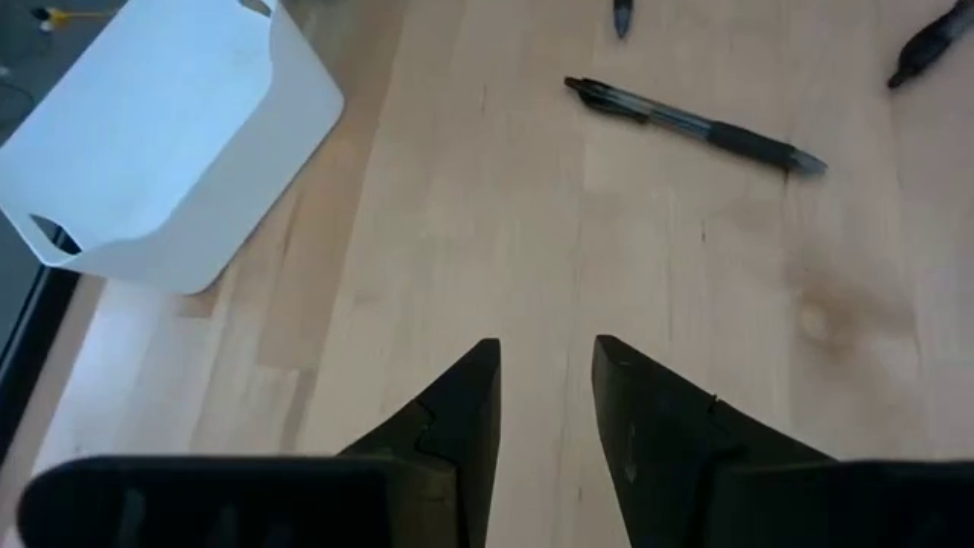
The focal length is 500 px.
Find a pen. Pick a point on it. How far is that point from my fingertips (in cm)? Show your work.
Where the fingertips would meet: pixel (537, 366), depth ≈ 11.0 cm
Pen: pixel (606, 99), depth ≈ 27.3 cm
Forward = object depth - fingertip depth = 27.3 - 11.0 = 16.3 cm
Right of the fingertips ≈ 5.4 cm
Down from the fingertips ≈ -11.9 cm
Straight-line distance = √(forward² + right² + down²) = √(16.3² + 5.4² + (-11.9)²) = 20.9 cm
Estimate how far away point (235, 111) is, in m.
0.380
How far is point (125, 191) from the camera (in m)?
0.378
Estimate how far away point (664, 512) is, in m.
0.068
